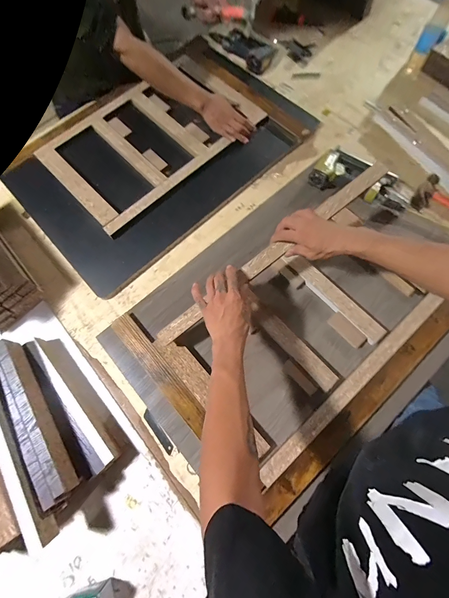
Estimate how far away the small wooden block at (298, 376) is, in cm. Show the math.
Opposite edges: (284, 363), (316, 392)
Actual span ≈ 8.9 cm
Span in pixels = √((316 - 284)² + (392 - 363)²) = 43 px
Focal length ≈ 280 px
Depth = focal length × actual span / span in pixels = 280 × 8.9 / 43 = 58.0 cm
